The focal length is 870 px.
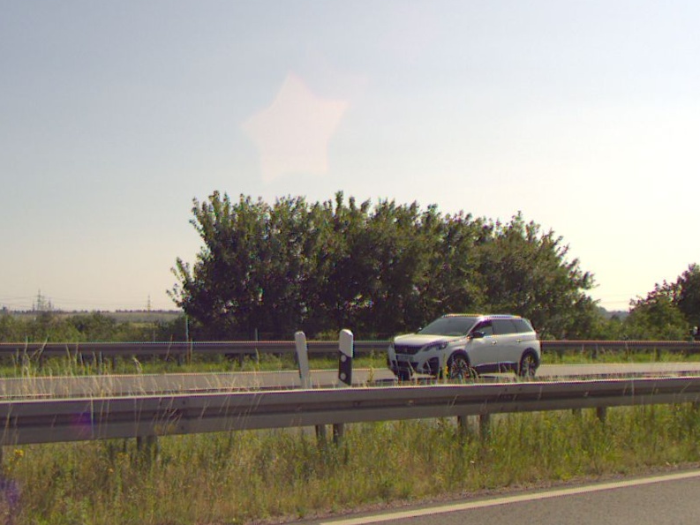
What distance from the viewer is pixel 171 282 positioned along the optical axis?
1160 inches

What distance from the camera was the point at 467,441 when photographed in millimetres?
8420

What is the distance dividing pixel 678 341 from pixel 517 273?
706 centimetres

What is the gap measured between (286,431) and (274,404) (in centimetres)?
81

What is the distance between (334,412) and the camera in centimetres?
787

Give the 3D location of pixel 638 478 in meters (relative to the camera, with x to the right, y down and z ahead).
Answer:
(2.52, 1.88, 8.40)

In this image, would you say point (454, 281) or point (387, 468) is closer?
point (387, 468)

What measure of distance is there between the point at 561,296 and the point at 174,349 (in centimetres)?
1876

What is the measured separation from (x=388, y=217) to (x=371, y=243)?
1077 millimetres

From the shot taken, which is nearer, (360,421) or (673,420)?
(360,421)

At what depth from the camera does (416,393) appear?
854 centimetres

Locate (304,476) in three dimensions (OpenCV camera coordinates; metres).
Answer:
(-0.39, 1.77, 7.45)

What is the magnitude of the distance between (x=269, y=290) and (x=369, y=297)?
17.7 ft

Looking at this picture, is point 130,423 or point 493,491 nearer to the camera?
point 130,423

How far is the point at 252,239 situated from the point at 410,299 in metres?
6.34

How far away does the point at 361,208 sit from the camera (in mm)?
34434

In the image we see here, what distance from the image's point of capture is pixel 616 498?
24.2ft

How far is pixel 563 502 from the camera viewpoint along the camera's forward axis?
714 centimetres

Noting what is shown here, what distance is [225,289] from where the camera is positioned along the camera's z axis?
28626 mm

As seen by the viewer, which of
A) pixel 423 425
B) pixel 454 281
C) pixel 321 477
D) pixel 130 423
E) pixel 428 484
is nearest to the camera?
pixel 130 423

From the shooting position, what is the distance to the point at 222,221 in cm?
2802

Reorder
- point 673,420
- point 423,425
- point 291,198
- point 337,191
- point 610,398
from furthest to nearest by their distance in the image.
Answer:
point 337,191, point 291,198, point 673,420, point 610,398, point 423,425

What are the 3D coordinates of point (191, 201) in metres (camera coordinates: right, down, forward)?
(-5.62, -2.11, 30.53)
